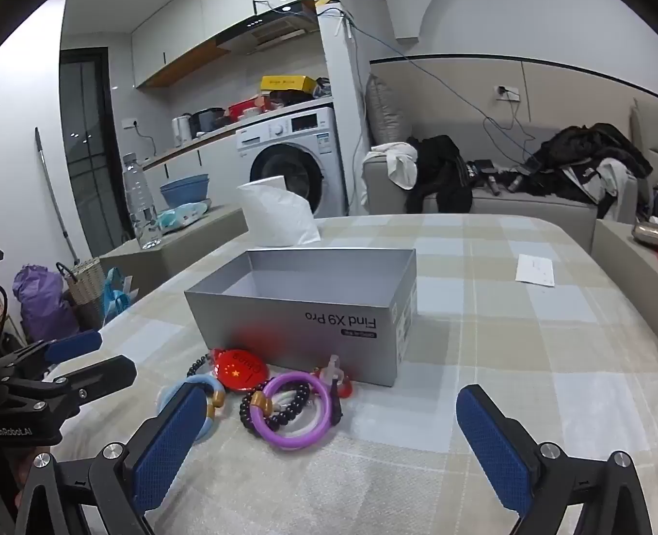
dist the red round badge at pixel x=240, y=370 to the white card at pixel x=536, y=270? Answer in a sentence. The red round badge at pixel x=240, y=370 and the white card at pixel x=536, y=270 are 34.1 centimeters apart.
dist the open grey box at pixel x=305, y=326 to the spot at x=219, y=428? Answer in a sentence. The open grey box at pixel x=305, y=326 and the spot at x=219, y=428 are 9.4 centimeters apart.
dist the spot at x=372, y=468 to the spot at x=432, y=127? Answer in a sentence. The spot at x=372, y=468 and the spot at x=432, y=127 are 191.9 centimeters apart.
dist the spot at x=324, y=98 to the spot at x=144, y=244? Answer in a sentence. The spot at x=324, y=98 and the spot at x=144, y=244 are 122.5 centimeters apart.
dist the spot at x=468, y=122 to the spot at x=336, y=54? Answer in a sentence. The spot at x=468, y=122 and the spot at x=336, y=54 are 89.3 centimeters apart.
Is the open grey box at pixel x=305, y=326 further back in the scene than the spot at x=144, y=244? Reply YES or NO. NO
